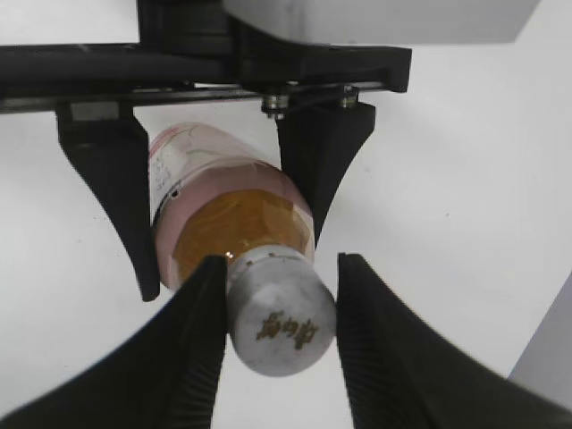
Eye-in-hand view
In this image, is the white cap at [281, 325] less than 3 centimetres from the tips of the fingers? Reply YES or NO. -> YES
